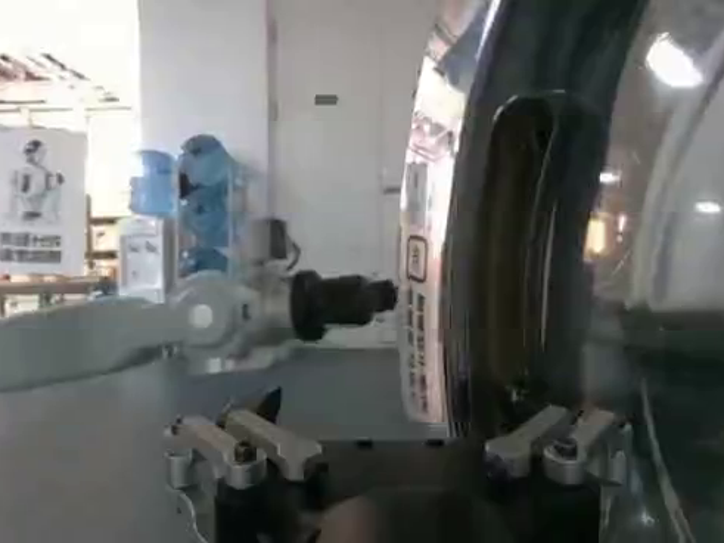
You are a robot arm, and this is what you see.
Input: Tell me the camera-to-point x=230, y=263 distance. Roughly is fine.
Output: 3.1m
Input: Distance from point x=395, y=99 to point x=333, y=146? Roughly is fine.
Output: 0.6m
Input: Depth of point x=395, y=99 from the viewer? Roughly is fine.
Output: 3.5m
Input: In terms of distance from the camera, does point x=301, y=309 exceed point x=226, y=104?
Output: No
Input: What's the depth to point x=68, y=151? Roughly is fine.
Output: 2.9m
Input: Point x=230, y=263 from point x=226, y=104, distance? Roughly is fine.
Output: 1.2m
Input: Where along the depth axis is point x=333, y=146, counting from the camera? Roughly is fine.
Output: 3.5m
